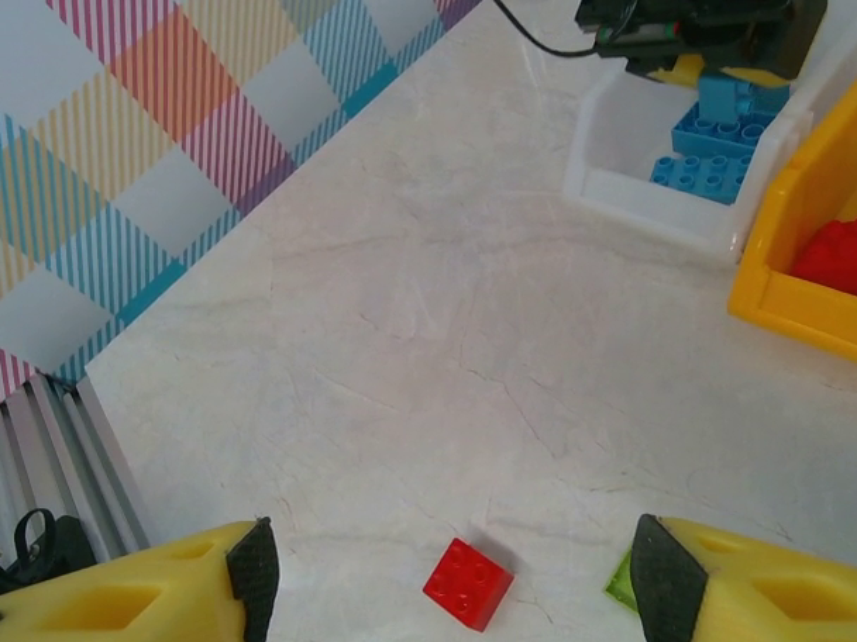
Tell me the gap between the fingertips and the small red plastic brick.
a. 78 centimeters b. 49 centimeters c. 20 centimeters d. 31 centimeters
c
